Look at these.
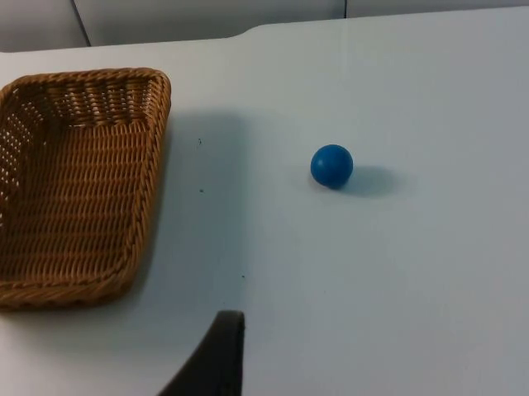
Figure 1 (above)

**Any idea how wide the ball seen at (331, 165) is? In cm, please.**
4 cm

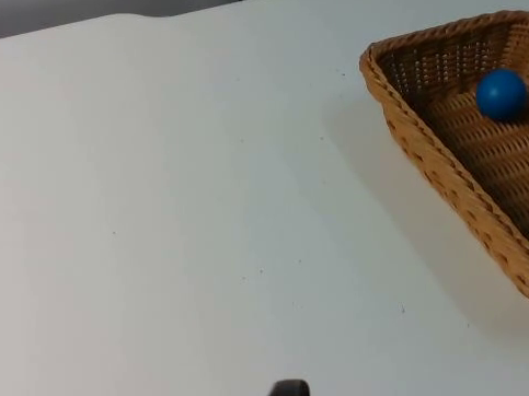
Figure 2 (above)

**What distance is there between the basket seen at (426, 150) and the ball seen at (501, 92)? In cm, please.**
13 cm

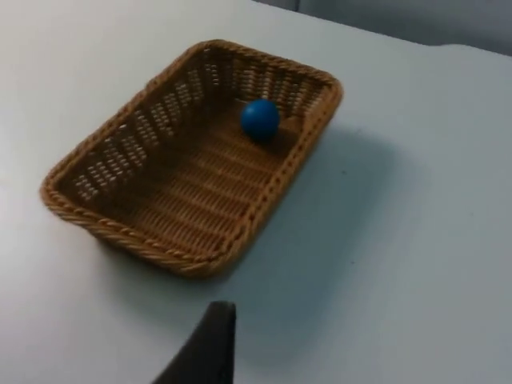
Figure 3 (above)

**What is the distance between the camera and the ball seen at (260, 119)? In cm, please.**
54 cm

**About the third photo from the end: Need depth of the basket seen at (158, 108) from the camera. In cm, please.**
51 cm

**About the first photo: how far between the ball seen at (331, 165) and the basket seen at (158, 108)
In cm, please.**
18 cm

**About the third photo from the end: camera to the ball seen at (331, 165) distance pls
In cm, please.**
48 cm

